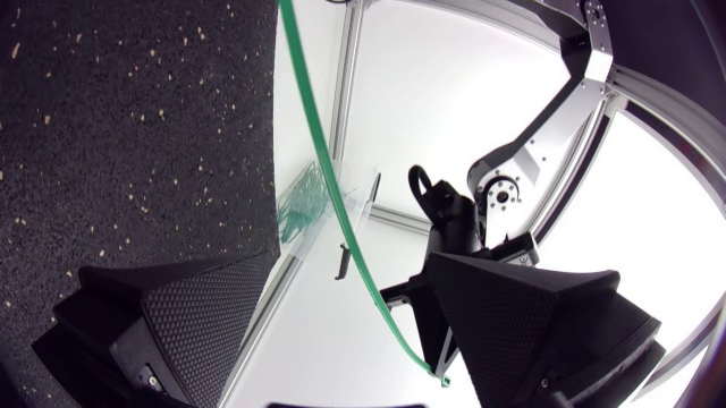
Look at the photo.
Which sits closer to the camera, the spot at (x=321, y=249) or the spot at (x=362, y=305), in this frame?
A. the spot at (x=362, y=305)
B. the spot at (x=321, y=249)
B.
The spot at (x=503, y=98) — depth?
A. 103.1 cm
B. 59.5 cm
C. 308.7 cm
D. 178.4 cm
B.
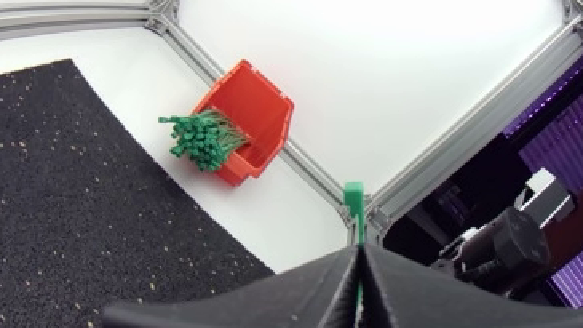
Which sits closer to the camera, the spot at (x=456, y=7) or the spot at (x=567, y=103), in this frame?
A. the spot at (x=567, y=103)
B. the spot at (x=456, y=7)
B.
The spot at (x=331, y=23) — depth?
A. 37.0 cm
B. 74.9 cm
B.
